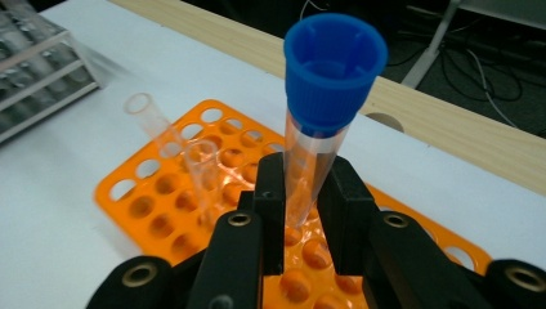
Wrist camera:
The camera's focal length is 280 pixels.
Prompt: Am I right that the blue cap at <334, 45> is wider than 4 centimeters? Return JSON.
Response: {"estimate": false}

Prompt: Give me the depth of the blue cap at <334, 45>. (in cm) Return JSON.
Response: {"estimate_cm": 5.1}

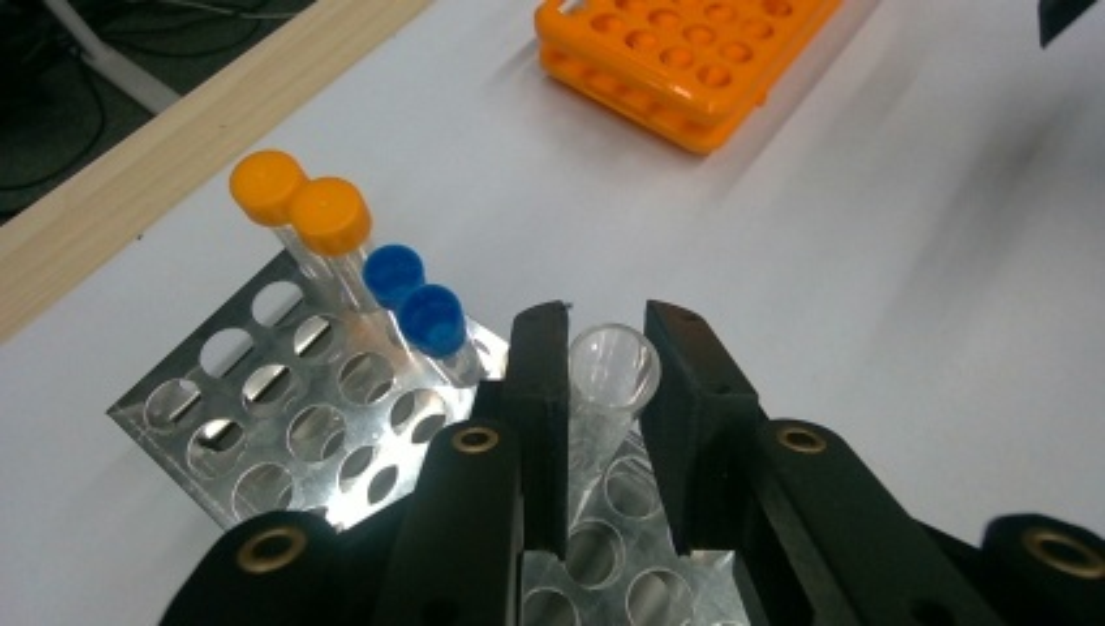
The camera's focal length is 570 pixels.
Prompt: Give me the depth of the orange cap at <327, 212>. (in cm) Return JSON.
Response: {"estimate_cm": 15.7}

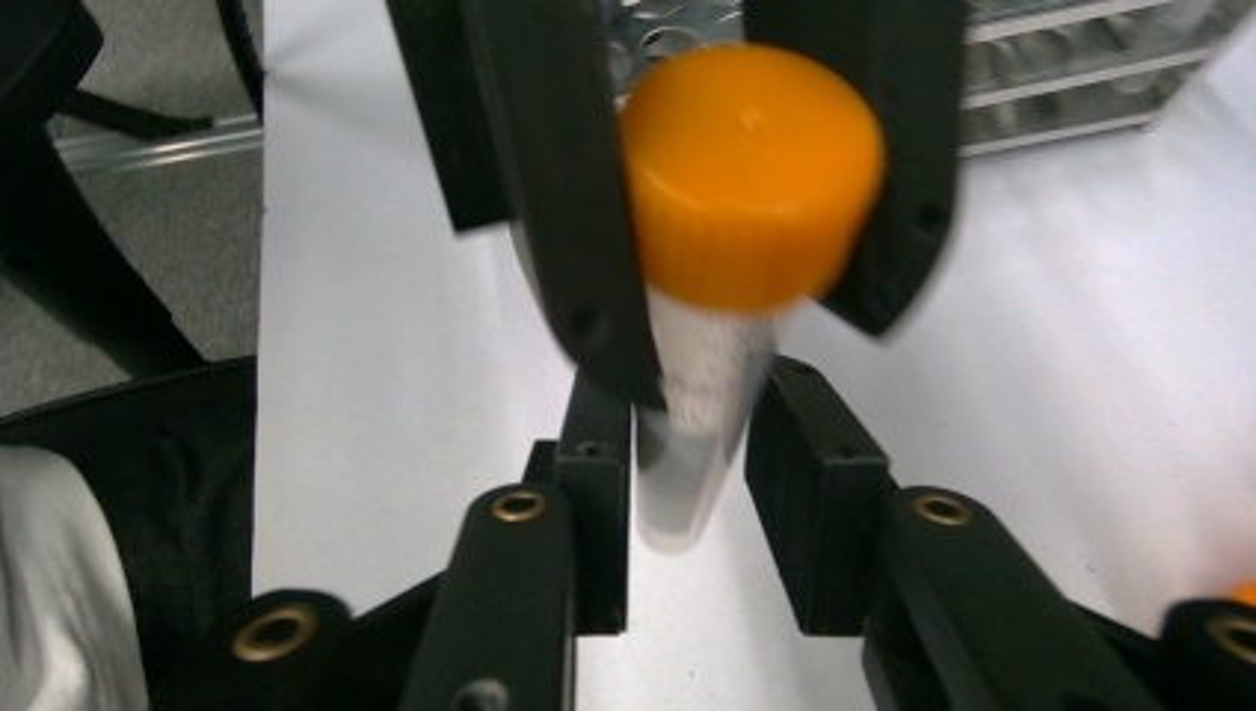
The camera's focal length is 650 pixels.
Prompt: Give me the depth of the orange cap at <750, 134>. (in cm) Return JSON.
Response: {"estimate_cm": 5.0}

